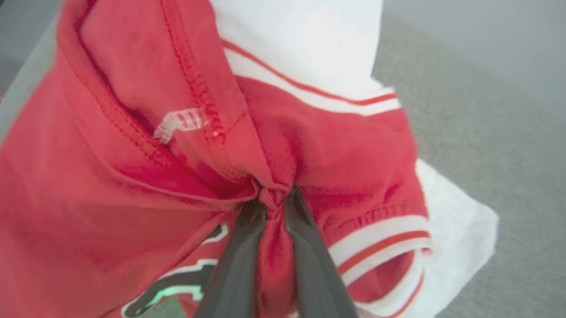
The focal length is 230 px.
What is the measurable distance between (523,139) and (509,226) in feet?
0.254

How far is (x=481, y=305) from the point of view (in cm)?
15.1

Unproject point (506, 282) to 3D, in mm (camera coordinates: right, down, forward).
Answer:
(162, 89, 159)

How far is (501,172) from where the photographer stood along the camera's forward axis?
18.2 centimetres

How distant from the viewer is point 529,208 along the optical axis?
0.588 ft

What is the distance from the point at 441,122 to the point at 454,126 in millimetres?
13

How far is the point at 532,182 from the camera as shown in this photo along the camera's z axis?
7.37 inches

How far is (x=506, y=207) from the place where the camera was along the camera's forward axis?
0.571 feet

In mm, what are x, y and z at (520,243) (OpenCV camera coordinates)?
(181, 64, 169)

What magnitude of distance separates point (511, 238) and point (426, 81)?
0.135 metres

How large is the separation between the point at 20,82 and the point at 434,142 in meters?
0.295

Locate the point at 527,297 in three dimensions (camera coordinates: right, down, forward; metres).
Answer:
(0.182, 0.103, 0.160)

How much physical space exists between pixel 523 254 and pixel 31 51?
0.391 meters

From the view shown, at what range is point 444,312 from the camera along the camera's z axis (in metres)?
0.145

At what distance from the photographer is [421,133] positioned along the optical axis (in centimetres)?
17.4

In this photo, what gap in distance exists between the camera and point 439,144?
17.6 cm

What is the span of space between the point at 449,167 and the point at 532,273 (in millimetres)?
104

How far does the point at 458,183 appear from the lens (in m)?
0.170
